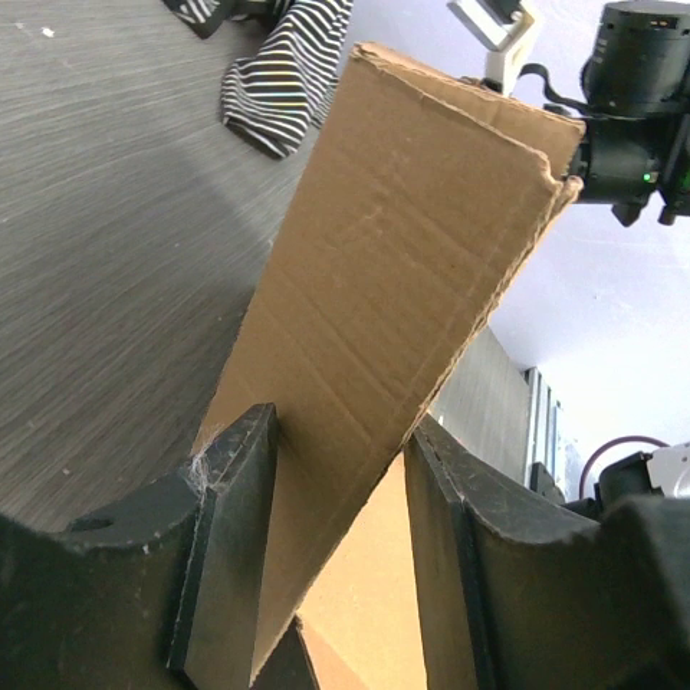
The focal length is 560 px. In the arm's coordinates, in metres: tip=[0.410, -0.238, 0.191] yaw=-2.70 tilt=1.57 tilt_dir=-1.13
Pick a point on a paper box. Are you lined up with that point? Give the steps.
Paper box: at (433, 187)
Where the gripper would land, going straight down: (44, 557)
Offset right in the image ≈ -0.029 m, after correcting for the viewing angle (in raw pixels, the point is right of the landing spot)
Offset up in the image ≈ 0.017 m
Image right, in the arm's axes = (cos(yaw), sin(yaw)) = (cos(-2.70), sin(-2.70)) = (-0.904, -0.427)
Image up, in the arm's axes = (-sin(yaw), cos(yaw)) = (0.427, -0.904)
Move = offset right × image right + offset up × image up = -0.029 × (-0.904, -0.427) + 0.017 × (0.427, -0.904) = (0.033, -0.003) m
Goal = tip + move = (0.410, -0.238) + (0.033, -0.003) = (0.443, -0.241) m
Distance to move = √(0.033² + (-0.003)²) = 0.033 m
Lined up (within 0.02 m)? 0.033 ≥ 0.02, so no
